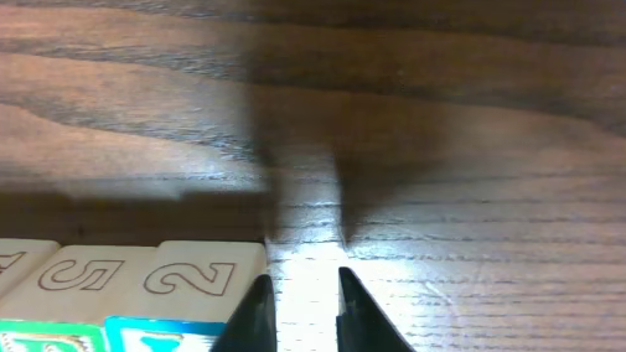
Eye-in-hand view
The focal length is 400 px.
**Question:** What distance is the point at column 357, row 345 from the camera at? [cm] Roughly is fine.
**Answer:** Somewhere near 7 cm.

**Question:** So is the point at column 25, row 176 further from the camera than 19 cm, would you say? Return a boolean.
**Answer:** False

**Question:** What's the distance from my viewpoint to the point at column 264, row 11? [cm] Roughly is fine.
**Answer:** 9 cm from the camera.

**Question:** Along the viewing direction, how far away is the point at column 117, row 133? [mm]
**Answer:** Looks like 99 mm.

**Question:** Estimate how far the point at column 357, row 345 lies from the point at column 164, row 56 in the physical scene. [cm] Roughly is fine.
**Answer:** approx 7 cm

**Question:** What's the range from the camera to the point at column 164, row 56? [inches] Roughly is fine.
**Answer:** It's about 4 in away.

